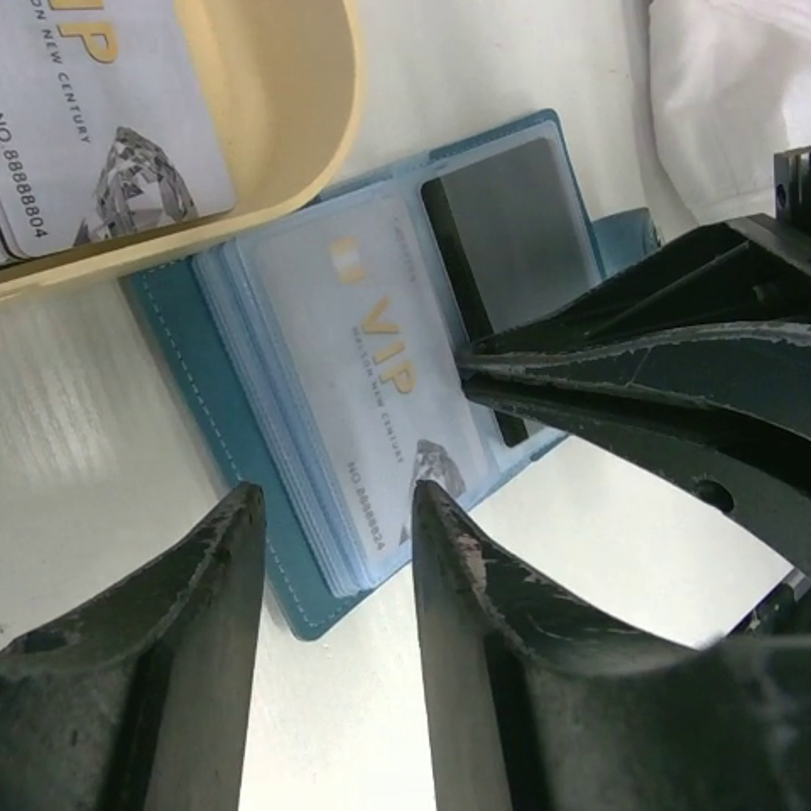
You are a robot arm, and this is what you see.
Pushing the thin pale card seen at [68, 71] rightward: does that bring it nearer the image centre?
Yes.
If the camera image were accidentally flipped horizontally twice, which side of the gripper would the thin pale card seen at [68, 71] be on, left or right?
Left.
